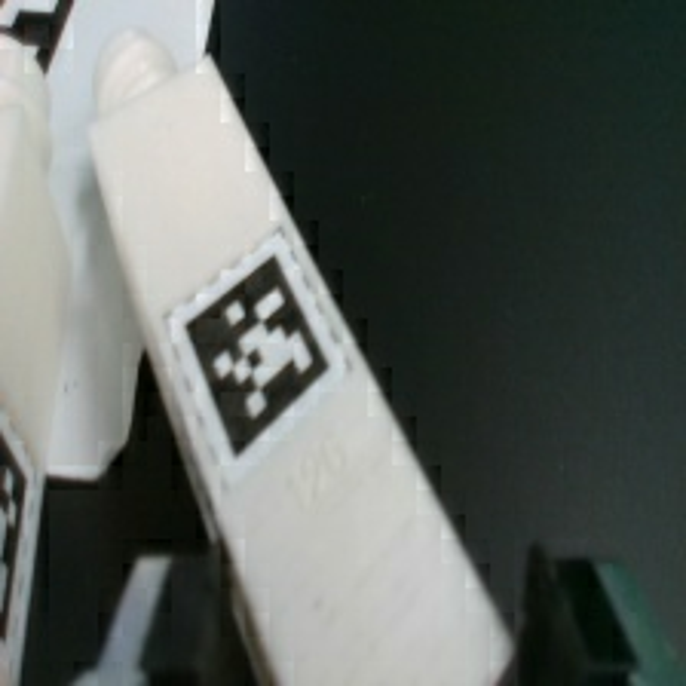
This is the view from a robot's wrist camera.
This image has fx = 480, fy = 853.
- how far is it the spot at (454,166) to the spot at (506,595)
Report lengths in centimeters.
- ~8.1 centimeters
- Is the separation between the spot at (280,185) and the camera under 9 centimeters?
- No
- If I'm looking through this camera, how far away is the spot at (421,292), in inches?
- Looks like 5.4 inches.
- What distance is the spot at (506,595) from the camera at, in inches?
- 4.2 inches from the camera.
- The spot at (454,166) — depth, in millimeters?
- 158 millimeters from the camera.
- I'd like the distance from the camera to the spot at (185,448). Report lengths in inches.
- Roughly 4.0 inches from the viewpoint.
